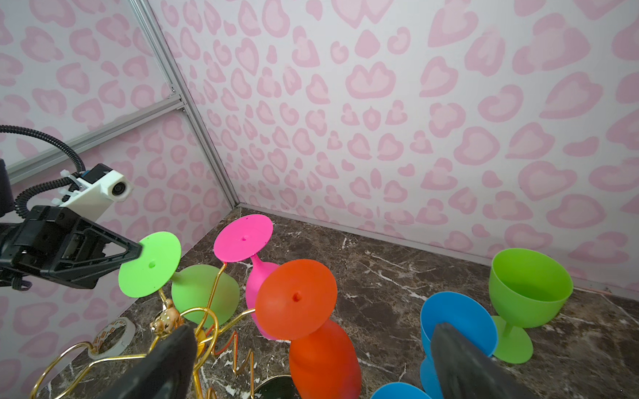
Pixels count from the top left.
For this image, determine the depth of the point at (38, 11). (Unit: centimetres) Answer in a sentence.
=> The estimated depth of the point at (38, 11) from the camera is 50.1 cm.
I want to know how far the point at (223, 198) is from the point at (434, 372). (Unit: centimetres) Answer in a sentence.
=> The segment joining the point at (223, 198) and the point at (434, 372) has a length of 84.1 cm.
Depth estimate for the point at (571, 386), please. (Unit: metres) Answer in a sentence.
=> The point at (571, 386) appears at a camera distance of 0.370 m.
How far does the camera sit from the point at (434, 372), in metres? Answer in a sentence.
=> Along the camera's viewing axis, the point at (434, 372) is 0.402 m out.
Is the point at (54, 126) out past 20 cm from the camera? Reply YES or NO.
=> YES
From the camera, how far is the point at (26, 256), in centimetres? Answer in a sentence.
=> The point at (26, 256) sits 24.5 cm from the camera.
